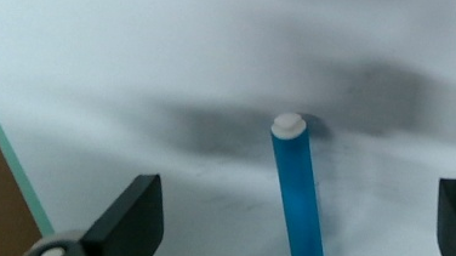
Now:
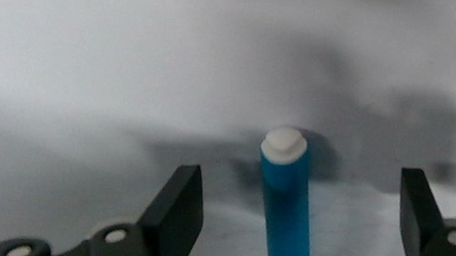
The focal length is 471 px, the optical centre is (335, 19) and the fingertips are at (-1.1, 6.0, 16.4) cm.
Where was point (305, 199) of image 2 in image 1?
[309, 164]
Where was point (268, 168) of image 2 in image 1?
[277, 141]
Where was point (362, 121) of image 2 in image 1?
[346, 95]
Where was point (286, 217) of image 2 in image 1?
[295, 183]
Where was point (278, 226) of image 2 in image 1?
[289, 192]
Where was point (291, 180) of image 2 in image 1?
[296, 149]
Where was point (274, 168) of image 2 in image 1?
[282, 141]
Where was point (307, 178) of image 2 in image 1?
[309, 148]
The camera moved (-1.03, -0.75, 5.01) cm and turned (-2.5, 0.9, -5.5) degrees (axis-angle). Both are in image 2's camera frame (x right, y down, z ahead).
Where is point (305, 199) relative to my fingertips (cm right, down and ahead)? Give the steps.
Same point in image 1: (309, 164)
Lens distortion: small
Corrected for the turn = (309, 164) rotated by (2.5, -0.9, 5.5) degrees = (289, 139)
Disparity in y = 139 − 199 = -60 px
Pixels from centre = 139 − 19 = 120 px
Depth = (focal length × move down − pixels from centre × move ahead) / disparity = (471 × (-0.75) − 120 × 5.01) / (-60) = (-353.25 − 601.2) / (-60) = -954.45 / (-60) = 15.9 cm
Right of the camera = (x − centre x) × depth / focal length = (305 − 335) × 15.9 / 471 = -1.0 cm
Down from the camera = (y − centre y) × depth / focal length = (199 − 19) × 15.9 / 471 = 6.1 cm
From the fingertips = (right, down, depth) − fingertips = (-1.0, 6.1, 15.9) − (-1.1, 6.0, 16.4) = (0.1, 0.1, -0.5) cm
Would closing now pinch that exact spot? yes
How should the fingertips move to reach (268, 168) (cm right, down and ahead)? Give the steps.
Same point in image 1: (277, 141)
Lens distortion: small
Corrected for the turn = (277, 141) rotated by (2.5, -0.9, 5.5) degrees = (260, 113)
Disparity in y = 113 − 168 = -55 px
Pixels from centre = 113 − 19 = 94 px
Depth = (focal length × move down − pixels from centre × move ahead) / disparity = (471 × (-0.75) − 94 × 5.01) / (-55) = (-353.25 − 470.94) / (-55) = -824.19 / (-55) = 15.0 cm
Right of the camera = (x − centre x) × depth / focal length = (268 − 335) × 15.0 / 471 = -2.1 cm
Down from the camera = (y − centre y) × depth / focal length = (168 − 19) × 15.0 / 471 = 4.7 cm
From the fingertips = (right, down, depth) − fingertips = (-2.1, 4.7, 15.0) − (-1.1, 6.0, 16.4) = (-1.0, -1.3, -1.4) cm
Would closing now pinch that exact spot? maybe
